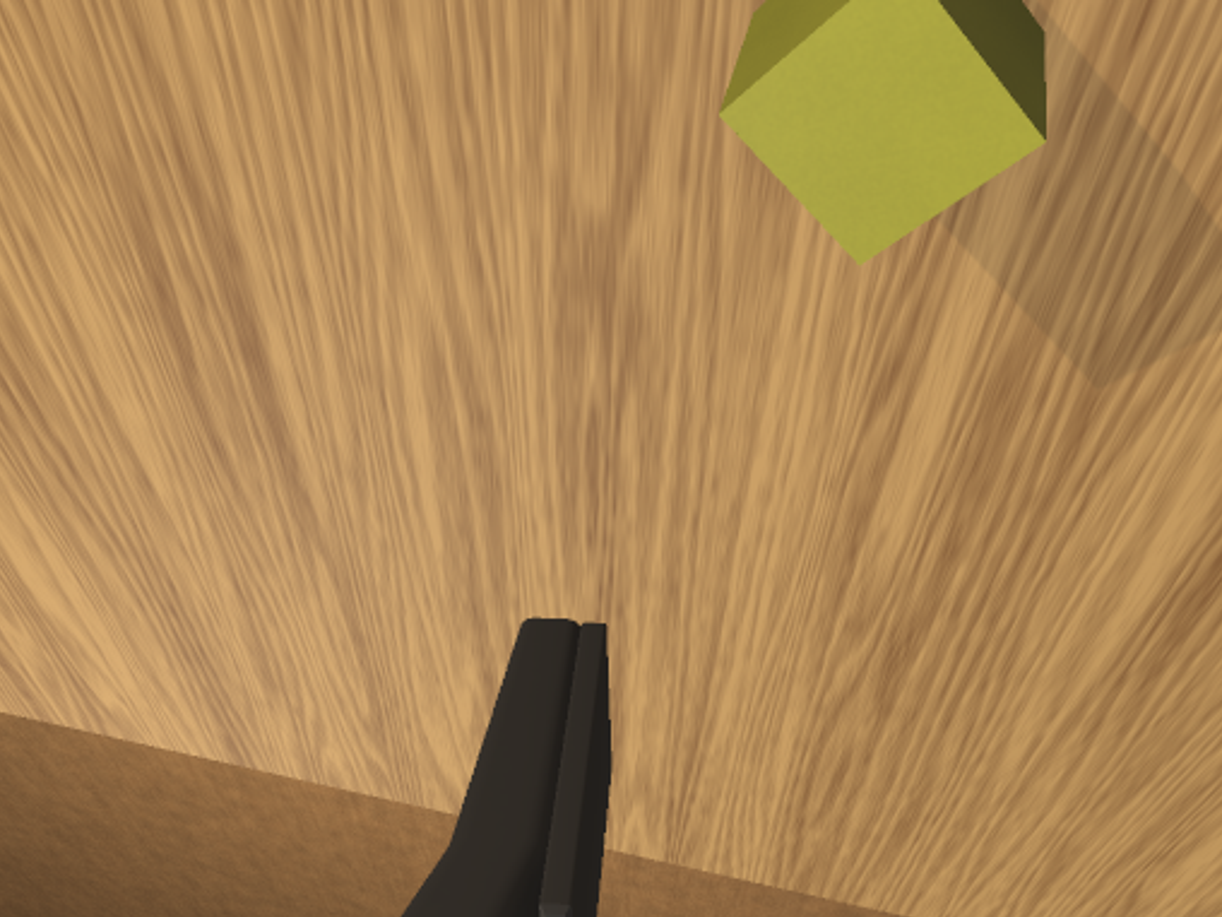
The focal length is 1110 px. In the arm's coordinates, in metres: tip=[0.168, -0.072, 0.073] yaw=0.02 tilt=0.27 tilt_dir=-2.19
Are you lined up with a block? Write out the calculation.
Block: at (888, 107)
Going straight down, the gripper lands at: (988, 168)
Gap right in the picture ≈ -0.017 m
Gap up in the picture ≈ 0.023 m
Picture right, in the arm's axes = (cos(yaw), sin(yaw)) = (cos(0.02), sin(0.02)) = (1.000, 0.020)
Picture up, in the arm's axes = (-sin(yaw), cos(yaw)) = (-0.020, 1.000)
Move = gap right × picture right + gap up × picture up = -0.017 × (1.000, 0.020) + 0.023 × (-0.020, 1.000) = (-0.017, 0.023) m
New position = tip + move = (0.168, -0.072) + (-0.017, 0.023) = (0.151, -0.049) m
Length of the move = √((-0.017)² + 0.023²) = 0.029 m
Lined up (within 0.02 m)? 0.029 ≥ 0.02, so no
